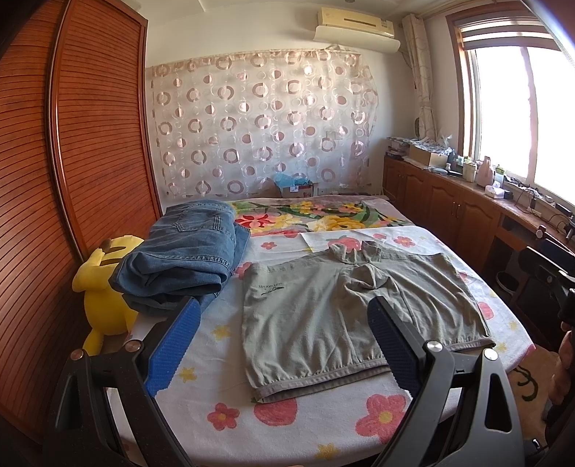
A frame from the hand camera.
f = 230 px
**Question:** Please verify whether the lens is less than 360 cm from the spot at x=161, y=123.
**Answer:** yes

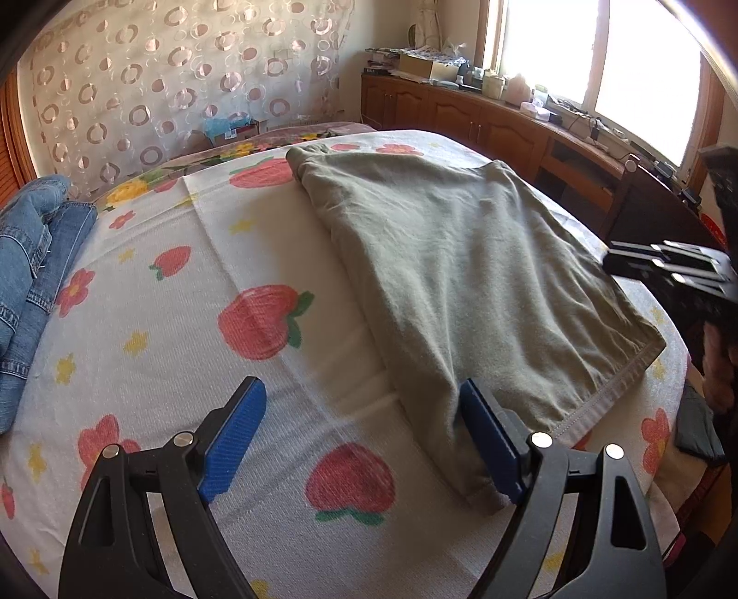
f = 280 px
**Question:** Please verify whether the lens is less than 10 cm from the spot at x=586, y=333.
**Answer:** no

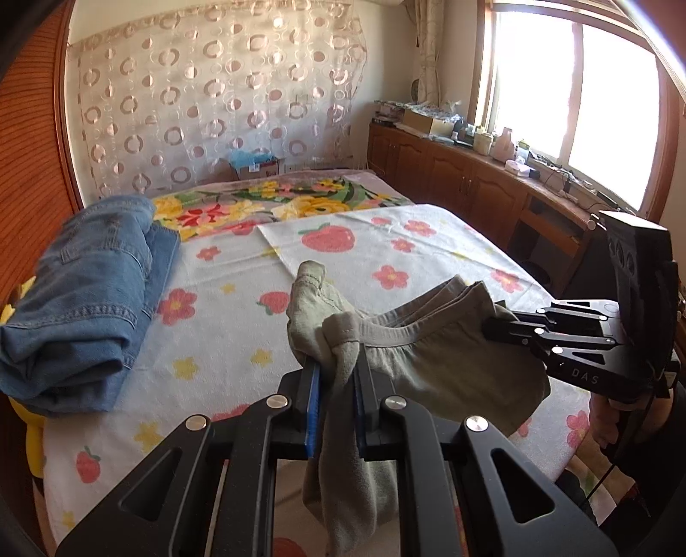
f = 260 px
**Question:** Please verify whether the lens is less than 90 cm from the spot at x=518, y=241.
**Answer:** no

